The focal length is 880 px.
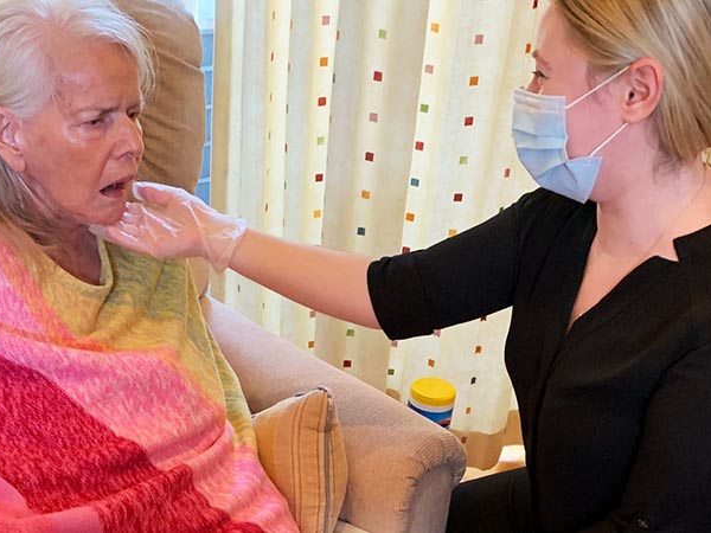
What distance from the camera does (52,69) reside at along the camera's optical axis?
1.09 meters

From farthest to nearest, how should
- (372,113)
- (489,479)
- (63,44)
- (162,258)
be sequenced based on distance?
(372,113)
(489,479)
(162,258)
(63,44)

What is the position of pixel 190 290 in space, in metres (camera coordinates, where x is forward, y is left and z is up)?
(1.41, 0.26, -0.04)

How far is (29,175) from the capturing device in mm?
1169

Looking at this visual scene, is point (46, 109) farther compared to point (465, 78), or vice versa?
point (465, 78)

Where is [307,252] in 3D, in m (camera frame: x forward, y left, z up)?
(1.40, 0.08, 0.02)

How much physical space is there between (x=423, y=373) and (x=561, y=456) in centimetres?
97

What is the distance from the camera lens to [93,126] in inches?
44.9

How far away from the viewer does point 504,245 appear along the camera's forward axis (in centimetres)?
133

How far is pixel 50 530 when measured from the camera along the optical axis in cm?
103

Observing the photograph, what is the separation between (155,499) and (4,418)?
0.71 ft

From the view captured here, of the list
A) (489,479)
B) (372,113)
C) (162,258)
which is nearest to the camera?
(162,258)

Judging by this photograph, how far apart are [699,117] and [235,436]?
79cm

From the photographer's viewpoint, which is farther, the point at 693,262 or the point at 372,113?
the point at 372,113

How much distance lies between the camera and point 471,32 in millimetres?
1816

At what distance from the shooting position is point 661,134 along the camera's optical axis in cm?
111

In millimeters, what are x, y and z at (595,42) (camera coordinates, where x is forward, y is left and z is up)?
(1074, -293, 274)

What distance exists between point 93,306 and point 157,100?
36 cm

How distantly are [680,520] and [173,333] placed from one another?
744 mm

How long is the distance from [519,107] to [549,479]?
20.9 inches

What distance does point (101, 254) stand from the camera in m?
1.28

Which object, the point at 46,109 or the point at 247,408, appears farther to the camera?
the point at 247,408

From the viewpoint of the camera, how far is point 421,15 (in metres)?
1.82
